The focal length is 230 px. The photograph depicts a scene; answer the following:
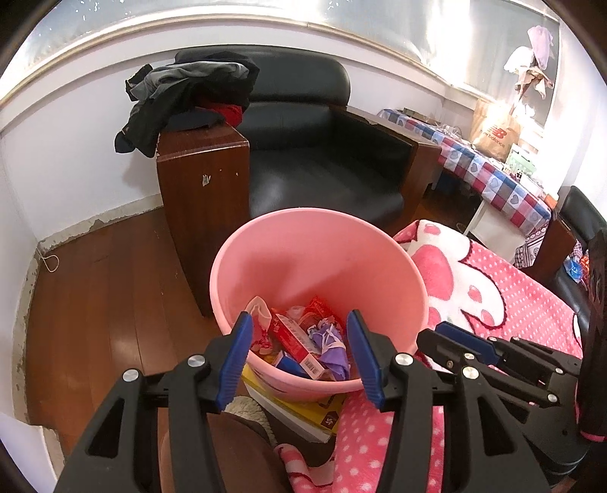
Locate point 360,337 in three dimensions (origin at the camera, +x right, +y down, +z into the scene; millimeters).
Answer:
(26, 35, 97)

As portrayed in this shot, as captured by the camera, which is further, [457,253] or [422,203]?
[422,203]

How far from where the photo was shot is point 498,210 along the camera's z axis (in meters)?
0.939

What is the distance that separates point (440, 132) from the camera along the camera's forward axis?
114.0 centimetres

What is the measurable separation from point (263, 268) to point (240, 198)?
0.228m

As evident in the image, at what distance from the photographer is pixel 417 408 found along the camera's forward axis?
5.2 centimetres

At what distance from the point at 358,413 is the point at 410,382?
195mm

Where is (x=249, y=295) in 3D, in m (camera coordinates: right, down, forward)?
(-0.073, 0.054, 0.318)

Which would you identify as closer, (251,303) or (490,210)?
(251,303)

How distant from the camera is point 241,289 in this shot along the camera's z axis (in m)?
0.283

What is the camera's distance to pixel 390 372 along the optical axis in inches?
2.93

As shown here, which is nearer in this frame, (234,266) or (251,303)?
(234,266)

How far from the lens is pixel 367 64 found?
1046 mm

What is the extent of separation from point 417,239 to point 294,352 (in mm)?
264

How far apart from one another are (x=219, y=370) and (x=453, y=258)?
0.358m

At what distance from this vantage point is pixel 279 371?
0.512ft

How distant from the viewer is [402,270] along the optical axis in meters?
0.266

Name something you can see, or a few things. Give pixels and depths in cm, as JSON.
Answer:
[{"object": "pink trash bin", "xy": [322, 262], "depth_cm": 35.3}, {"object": "yellow book", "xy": [303, 409], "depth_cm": 33.3}, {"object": "checked tablecloth", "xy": [493, 178], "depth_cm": 90.6}, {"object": "red carton", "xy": [293, 335], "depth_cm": 33.0}, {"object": "black armchair", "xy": [322, 170], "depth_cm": 79.9}, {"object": "purple wrapper", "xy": [332, 346], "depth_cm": 29.7}]
